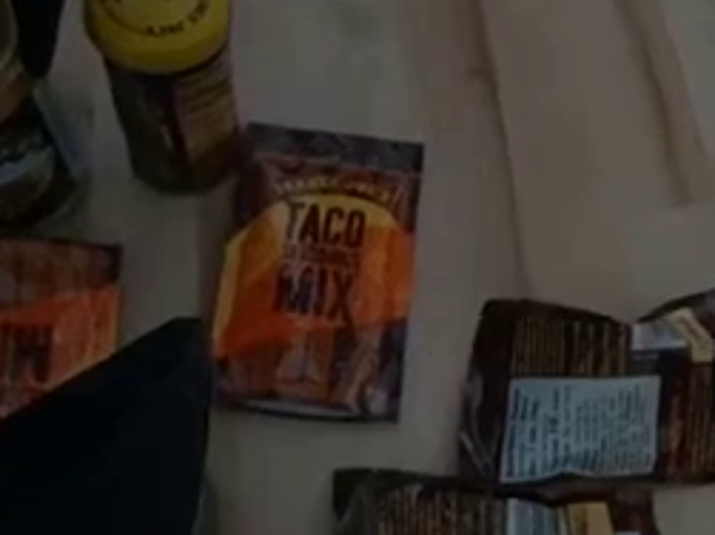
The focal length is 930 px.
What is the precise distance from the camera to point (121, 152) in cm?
40.8

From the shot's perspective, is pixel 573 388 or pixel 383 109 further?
pixel 383 109

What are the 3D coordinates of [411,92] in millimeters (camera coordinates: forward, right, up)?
(428, 25, 82)

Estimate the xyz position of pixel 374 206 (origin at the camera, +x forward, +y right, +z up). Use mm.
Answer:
(397, 8, 27)

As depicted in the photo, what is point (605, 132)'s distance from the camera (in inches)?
16.77

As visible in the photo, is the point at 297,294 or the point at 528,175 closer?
the point at 297,294

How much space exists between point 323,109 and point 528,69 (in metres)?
0.101

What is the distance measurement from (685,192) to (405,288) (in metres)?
0.140

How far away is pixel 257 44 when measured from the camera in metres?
0.433

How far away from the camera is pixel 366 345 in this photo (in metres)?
0.369

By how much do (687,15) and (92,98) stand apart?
0.962 feet

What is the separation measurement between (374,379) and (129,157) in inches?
5.50

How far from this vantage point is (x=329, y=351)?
36.4cm

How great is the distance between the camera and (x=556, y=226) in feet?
1.336

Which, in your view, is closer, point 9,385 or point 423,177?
point 9,385

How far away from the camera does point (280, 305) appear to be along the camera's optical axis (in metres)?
0.370

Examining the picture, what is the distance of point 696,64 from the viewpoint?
44.3cm

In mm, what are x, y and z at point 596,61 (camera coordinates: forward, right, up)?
(440, 116, 100)

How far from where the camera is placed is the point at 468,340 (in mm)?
386

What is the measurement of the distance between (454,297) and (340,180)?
7.0cm

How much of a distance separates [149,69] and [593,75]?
8.83 inches
